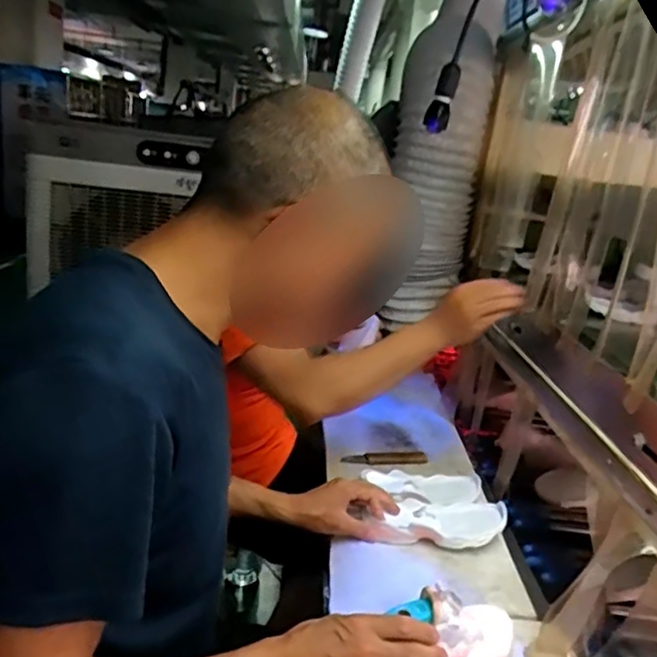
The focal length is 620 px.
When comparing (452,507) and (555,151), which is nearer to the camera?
(452,507)

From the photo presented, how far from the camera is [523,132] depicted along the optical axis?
1.24 metres

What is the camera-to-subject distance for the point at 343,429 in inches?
48.29

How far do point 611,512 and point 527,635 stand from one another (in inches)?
7.40

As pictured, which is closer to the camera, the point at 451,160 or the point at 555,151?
the point at 555,151

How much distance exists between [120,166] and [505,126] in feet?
3.67

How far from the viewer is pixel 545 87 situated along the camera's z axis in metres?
1.02

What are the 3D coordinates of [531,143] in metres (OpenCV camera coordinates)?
(0.406, -0.370, 1.243)

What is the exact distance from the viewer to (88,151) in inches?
71.50

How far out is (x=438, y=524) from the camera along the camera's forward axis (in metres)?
0.93

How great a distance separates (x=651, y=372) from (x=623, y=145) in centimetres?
41.5

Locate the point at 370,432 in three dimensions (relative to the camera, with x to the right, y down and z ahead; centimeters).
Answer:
(8.4, 21.0, 125.2)

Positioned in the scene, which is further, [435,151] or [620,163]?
[435,151]

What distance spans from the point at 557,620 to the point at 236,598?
4.474 ft

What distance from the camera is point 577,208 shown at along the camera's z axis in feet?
3.29

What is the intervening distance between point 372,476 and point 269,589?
107.3 cm

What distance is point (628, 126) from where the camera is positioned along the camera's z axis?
36.74 inches

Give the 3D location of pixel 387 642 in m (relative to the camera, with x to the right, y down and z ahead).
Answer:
(0.059, 0.310, 0.614)

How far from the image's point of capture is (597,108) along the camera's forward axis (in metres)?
0.92

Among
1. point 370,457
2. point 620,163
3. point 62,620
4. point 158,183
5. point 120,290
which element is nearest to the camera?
point 62,620

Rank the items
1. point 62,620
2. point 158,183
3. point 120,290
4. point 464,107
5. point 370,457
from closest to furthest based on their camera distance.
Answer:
point 62,620
point 120,290
point 370,457
point 464,107
point 158,183

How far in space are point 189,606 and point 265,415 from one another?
0.63 meters

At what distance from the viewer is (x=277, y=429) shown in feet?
4.16
